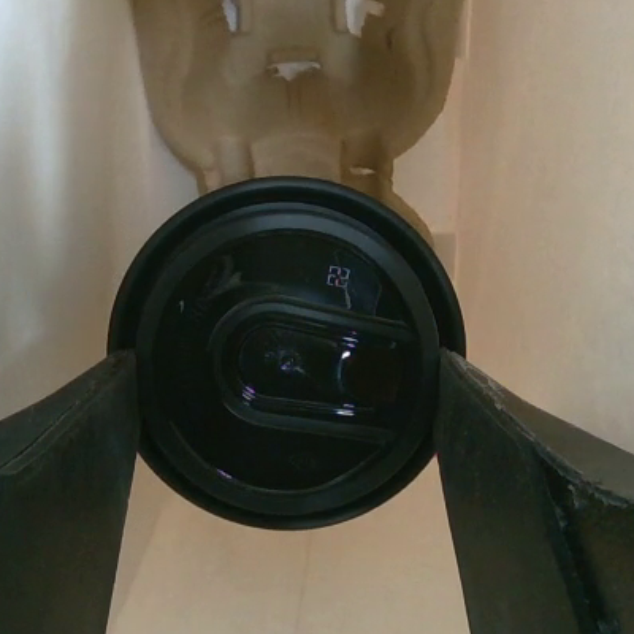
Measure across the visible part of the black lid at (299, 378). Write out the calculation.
Real span ≈ 8.4 cm
Opposite edges: (238, 184), (344, 519)
Span in the image = √((344 − 238)² + (519 − 184)²) = 351 px
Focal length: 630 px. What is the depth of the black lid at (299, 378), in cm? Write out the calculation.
Depth = focal length × real span ÷ span in the image = 630 × 8.4 ÷ 351 = 15.1 cm
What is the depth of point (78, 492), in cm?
10.0
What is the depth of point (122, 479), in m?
0.124
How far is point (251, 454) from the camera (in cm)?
14.7
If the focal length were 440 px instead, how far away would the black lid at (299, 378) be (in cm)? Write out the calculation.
Depth = focal length × real span ÷ span in the image = 440 × 8.4 ÷ 351 = 10.5 cm
